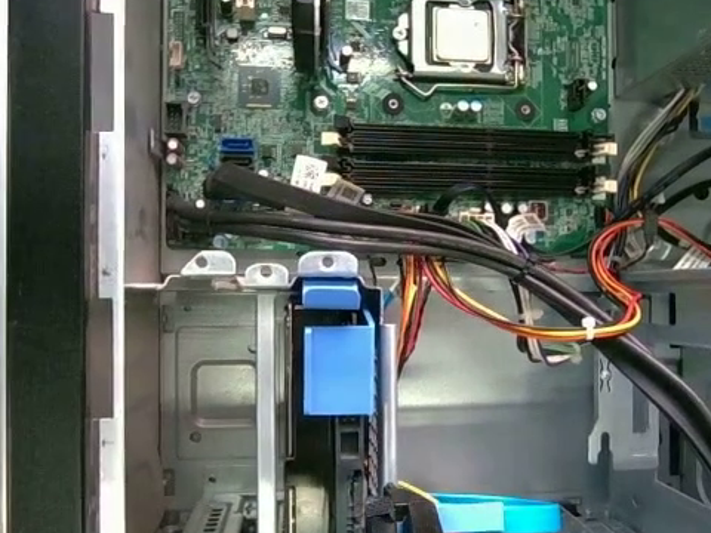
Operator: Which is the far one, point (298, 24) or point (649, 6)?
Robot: point (649, 6)
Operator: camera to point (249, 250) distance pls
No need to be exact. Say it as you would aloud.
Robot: thirty-one centimetres
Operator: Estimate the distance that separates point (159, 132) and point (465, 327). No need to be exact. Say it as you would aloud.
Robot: twenty centimetres
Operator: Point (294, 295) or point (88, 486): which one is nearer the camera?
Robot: point (88, 486)
